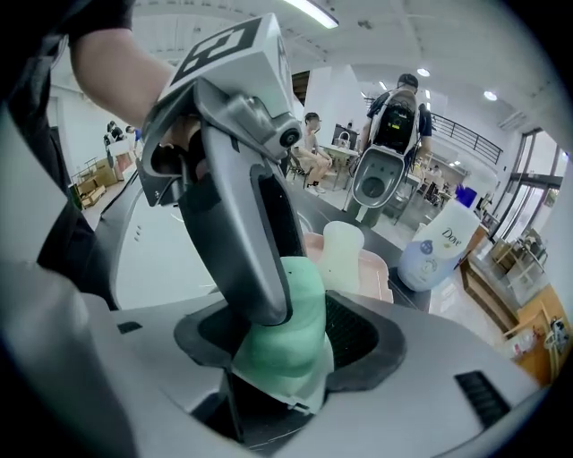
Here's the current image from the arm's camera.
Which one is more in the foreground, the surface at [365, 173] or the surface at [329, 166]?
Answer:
The surface at [365, 173].
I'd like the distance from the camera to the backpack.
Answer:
0.65m.
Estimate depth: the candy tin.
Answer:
Not in the image.
